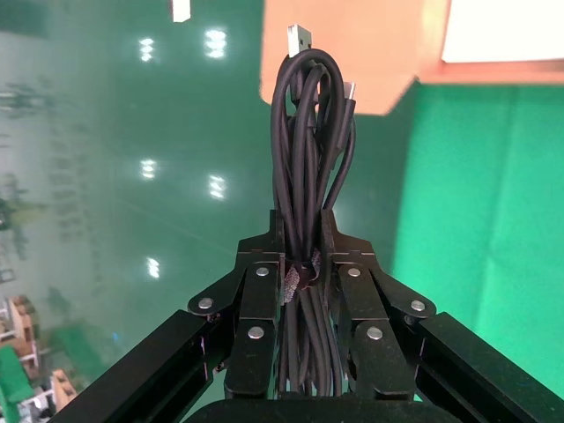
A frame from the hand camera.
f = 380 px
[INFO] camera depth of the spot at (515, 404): 7.7 cm
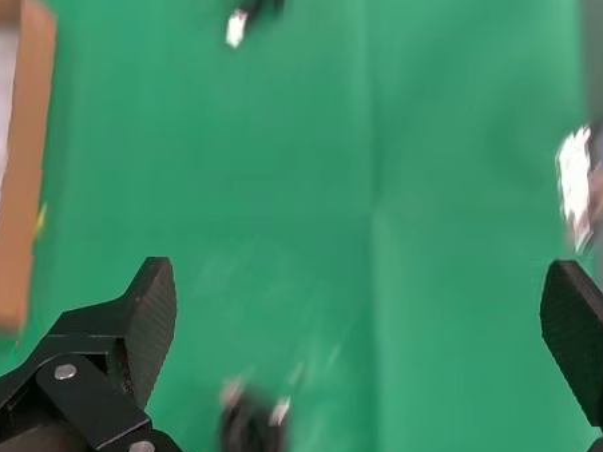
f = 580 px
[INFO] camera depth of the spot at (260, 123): 40.9 cm
